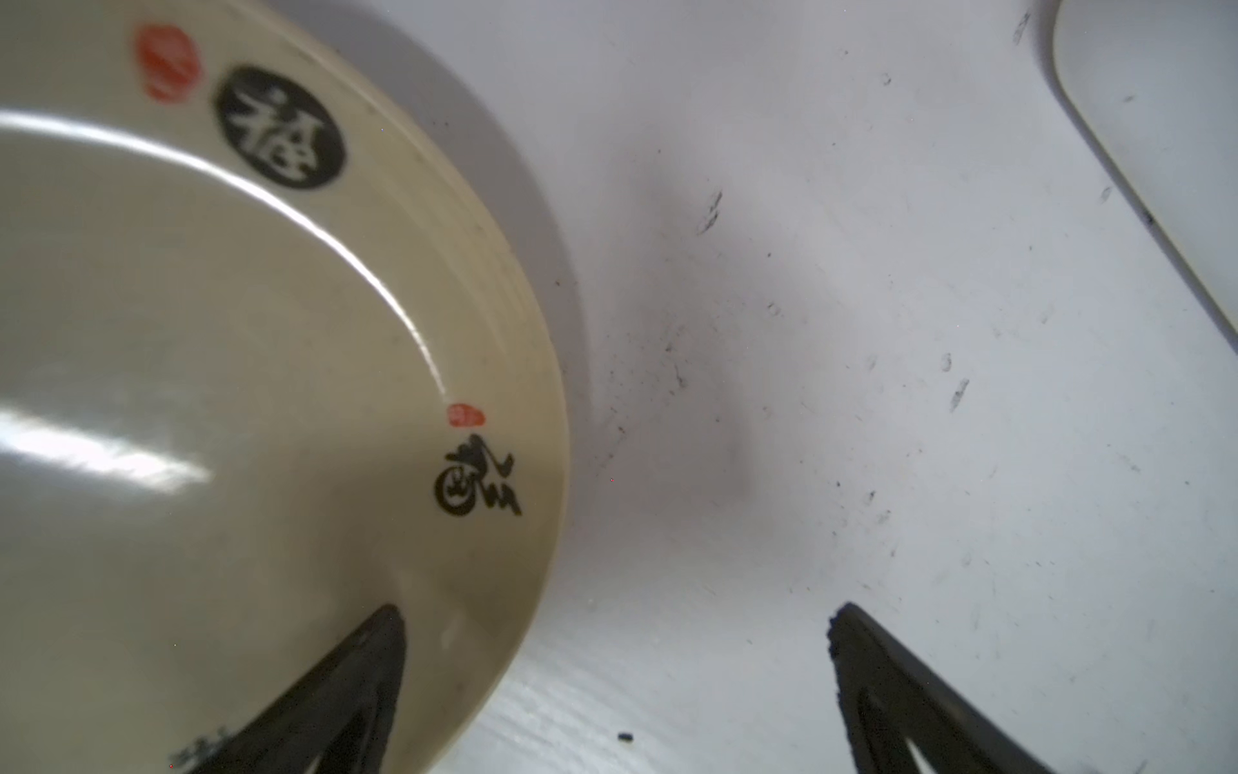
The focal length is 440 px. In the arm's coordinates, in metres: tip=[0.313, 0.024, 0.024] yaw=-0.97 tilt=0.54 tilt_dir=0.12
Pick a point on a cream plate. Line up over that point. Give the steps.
Cream plate: at (273, 329)
Spot straight below the gripper: (597, 598)
Offset right in the image ~ -0.067 m
Offset up in the image ~ 0.060 m
Image right, in the arm's axes = (cos(yaw), sin(yaw)) = (cos(-0.97), sin(-0.97)) = (0.565, -0.825)
Image up, in the arm's axes = (-sin(yaw), cos(yaw)) = (0.825, 0.565)
Move = offset right * image right + offset up * image up = -0.067 * (0.565, -0.825) + 0.060 * (0.825, 0.565) = (0.012, 0.089) m
Target = tip + move = (0.313, 0.024) + (0.012, 0.089) = (0.325, 0.113) m
Distance to move = sqrt(0.012**2 + 0.089**2) = 0.090 m
Lined up already (within 0.02 m)? 0.090 >= 0.02, so no
